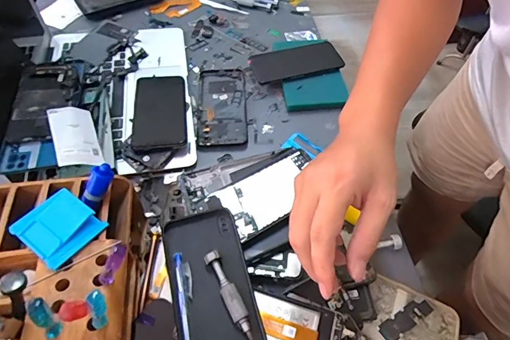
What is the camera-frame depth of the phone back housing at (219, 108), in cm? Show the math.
Opposite edges: (219, 70), (222, 147)
True size across the line of sight: about 12.4 cm
Size in pixels = sqrt((222 - 219)^2 + (147 - 70)^2) = 77 px
Focal length: about 390 px
Distance = focal length * true size / size in pixels = 390 * 12.4 / 77 = 62.8 cm
